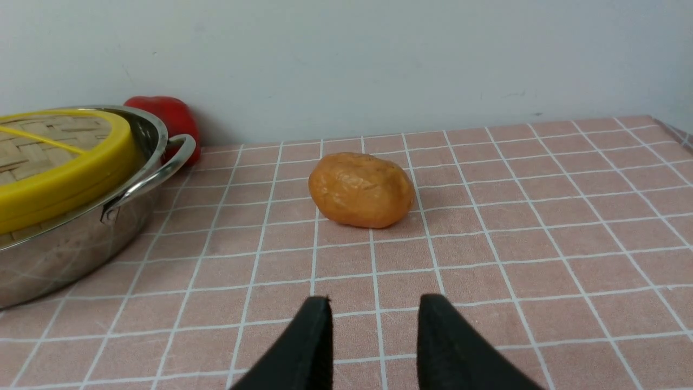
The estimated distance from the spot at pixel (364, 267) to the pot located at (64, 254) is 220 mm.
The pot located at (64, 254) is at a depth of 358 mm.
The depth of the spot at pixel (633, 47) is 529 mm.
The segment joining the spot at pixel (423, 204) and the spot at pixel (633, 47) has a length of 300 mm.
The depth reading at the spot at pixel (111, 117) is 447 mm.
